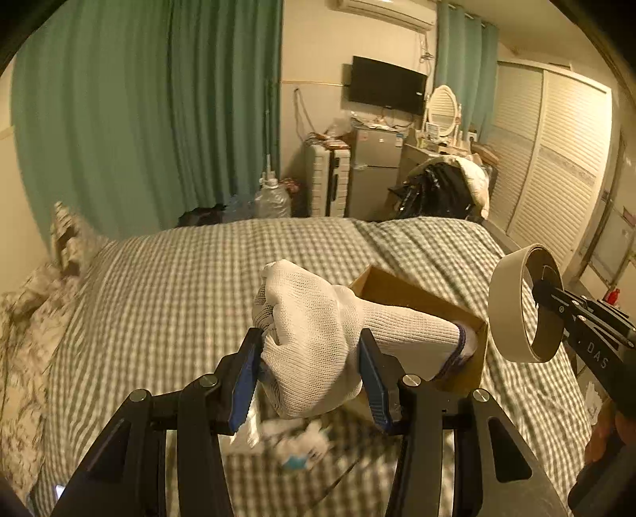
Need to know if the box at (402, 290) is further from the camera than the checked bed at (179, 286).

Nope.

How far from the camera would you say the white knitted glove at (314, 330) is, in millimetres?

About 115 millimetres.

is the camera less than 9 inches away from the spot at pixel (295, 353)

Yep.

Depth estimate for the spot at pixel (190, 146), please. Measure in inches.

About 68.3 inches.

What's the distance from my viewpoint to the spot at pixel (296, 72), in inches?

About 59.3 inches.

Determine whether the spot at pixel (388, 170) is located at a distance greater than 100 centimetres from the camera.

Yep.

